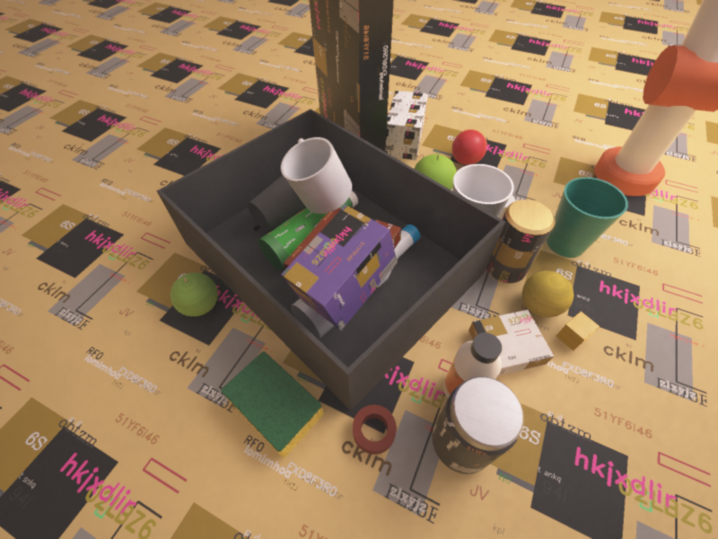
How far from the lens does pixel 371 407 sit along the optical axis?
47.9 cm

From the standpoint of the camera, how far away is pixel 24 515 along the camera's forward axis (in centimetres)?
43.0

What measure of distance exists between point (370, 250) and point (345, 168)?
336 millimetres

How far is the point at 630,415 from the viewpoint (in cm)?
48.9

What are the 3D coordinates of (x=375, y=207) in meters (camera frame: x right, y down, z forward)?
(0.030, -0.112, 0.709)

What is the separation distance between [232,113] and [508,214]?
26.88 inches

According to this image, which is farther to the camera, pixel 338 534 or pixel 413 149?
pixel 413 149

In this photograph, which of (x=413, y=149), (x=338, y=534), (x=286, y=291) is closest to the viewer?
(x=338, y=534)

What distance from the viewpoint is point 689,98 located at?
587 millimetres

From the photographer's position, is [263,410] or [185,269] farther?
[185,269]

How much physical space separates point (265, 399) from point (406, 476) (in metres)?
0.19

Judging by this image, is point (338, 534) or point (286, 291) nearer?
point (338, 534)

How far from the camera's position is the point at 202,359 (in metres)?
0.54

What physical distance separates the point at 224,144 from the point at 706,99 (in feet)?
2.78

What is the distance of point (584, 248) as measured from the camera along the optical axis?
617 mm

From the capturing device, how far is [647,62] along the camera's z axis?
1031 millimetres

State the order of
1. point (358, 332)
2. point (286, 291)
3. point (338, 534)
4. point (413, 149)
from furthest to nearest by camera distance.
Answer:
point (413, 149) > point (286, 291) > point (358, 332) > point (338, 534)

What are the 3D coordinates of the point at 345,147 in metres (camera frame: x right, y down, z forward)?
(-0.023, -0.213, 0.679)

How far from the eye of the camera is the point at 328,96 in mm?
753

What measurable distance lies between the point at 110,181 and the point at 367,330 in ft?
1.96

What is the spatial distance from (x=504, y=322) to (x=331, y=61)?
52.2cm

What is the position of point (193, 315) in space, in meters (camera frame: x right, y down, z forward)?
(-0.238, 0.066, 0.558)

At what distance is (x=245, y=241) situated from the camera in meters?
0.66
